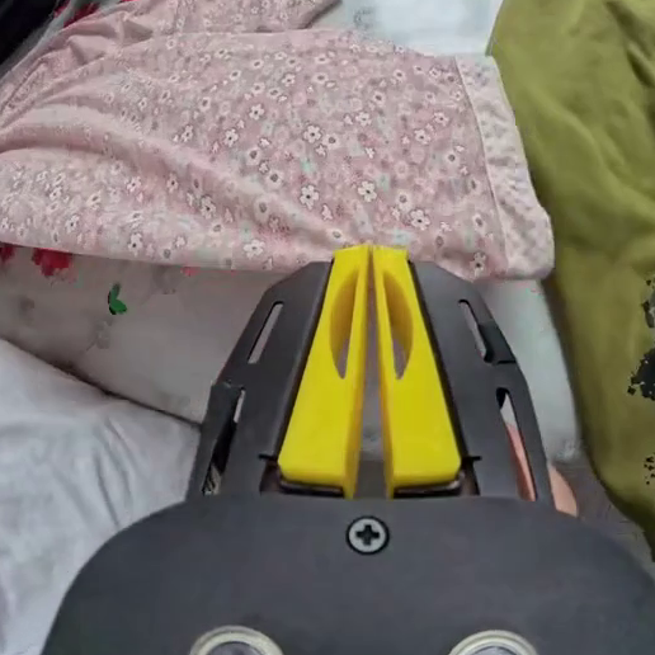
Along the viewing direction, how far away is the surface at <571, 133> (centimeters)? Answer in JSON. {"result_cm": 18.2}
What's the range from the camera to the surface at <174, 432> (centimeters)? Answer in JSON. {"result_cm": 31.1}
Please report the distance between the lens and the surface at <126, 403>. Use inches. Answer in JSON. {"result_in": 12.5}
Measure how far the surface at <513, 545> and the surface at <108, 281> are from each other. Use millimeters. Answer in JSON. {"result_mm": 371}
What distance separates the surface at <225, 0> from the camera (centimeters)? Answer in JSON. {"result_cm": 27.8}
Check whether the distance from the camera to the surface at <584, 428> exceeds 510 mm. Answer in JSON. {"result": false}
